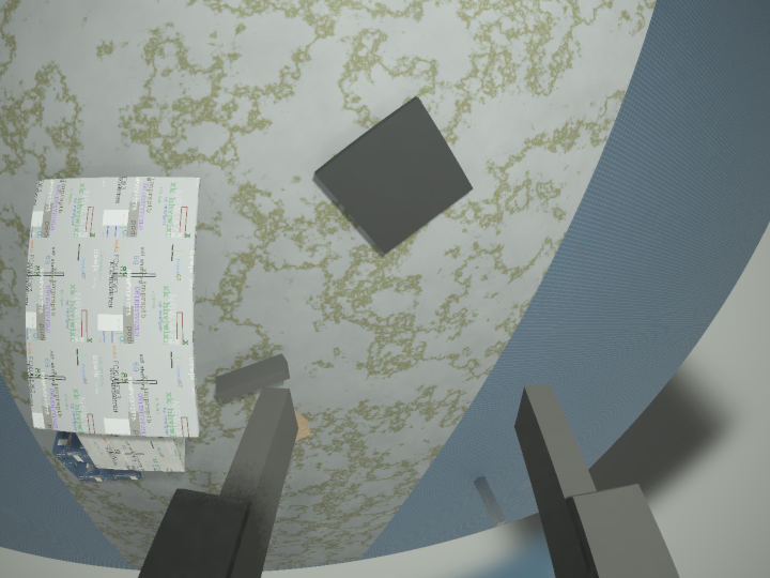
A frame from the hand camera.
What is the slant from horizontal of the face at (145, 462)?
0°

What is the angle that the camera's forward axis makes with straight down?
40°

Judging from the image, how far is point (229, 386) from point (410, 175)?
281 mm

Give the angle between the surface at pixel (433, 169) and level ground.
0°

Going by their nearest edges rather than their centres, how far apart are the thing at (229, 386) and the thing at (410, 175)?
156 mm

